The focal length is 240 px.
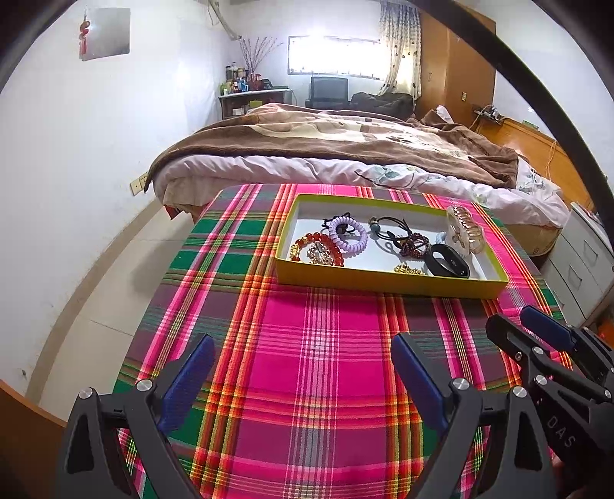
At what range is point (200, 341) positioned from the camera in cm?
8.5

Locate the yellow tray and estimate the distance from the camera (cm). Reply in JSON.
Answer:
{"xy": [384, 282], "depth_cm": 23.0}

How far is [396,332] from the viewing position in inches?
8.19

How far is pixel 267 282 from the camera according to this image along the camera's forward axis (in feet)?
0.835

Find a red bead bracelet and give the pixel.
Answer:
(321,246)

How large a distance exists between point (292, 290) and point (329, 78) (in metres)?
2.836

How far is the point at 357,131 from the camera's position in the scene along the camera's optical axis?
3.591ft

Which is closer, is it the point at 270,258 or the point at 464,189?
the point at 270,258

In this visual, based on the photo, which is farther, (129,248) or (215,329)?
(129,248)

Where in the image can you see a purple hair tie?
(347, 234)

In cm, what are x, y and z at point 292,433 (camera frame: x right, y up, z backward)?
(-0.9, -12.1, -14.4)

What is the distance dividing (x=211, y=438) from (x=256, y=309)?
13.1 cm

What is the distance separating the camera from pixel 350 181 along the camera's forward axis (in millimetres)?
655

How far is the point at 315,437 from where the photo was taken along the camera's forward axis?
0.464ft

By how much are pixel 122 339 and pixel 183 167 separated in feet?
2.322

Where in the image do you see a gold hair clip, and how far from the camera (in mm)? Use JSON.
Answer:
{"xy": [466, 230], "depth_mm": 252}

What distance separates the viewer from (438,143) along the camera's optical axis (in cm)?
117.5

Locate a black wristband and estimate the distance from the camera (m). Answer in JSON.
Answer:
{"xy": [447, 261], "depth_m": 0.268}

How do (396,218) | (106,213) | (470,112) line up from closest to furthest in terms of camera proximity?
(396,218) → (106,213) → (470,112)

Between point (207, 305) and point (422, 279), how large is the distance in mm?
224

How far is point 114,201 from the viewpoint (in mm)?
1010

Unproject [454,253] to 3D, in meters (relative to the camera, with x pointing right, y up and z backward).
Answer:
(0.191, 0.019, -0.258)
